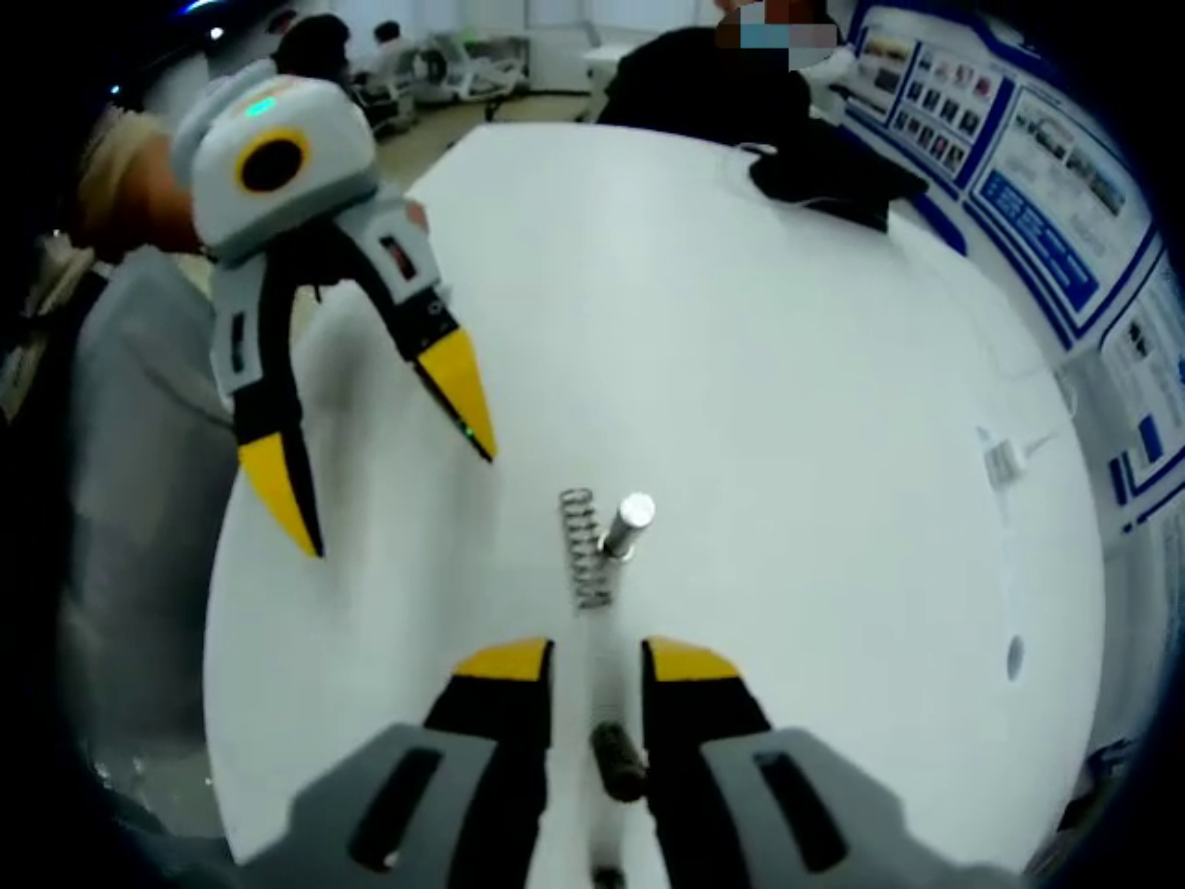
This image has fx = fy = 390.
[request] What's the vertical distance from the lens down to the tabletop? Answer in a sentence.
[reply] The lens's height over the tabletop is 17.2 cm.
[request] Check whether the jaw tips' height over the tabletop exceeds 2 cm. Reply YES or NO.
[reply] YES
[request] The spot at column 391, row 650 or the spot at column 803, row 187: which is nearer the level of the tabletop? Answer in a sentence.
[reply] Of the spot at column 391, row 650 and the spot at column 803, row 187, the spot at column 391, row 650 is lower.
